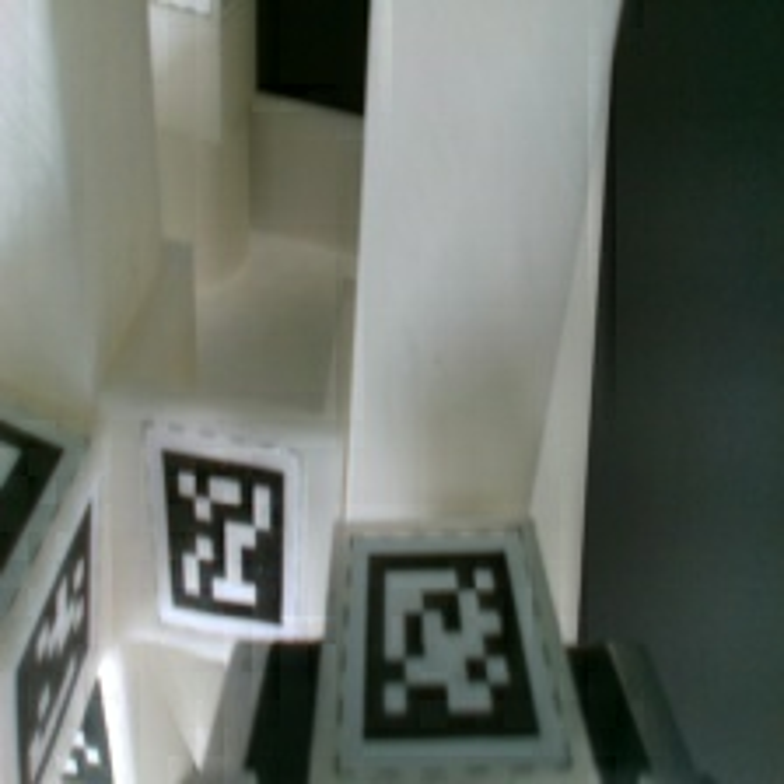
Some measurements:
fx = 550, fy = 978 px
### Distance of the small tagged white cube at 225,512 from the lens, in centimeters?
I'd say 9.1 centimeters.

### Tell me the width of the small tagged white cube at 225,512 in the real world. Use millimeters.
I'd say 24 millimeters.

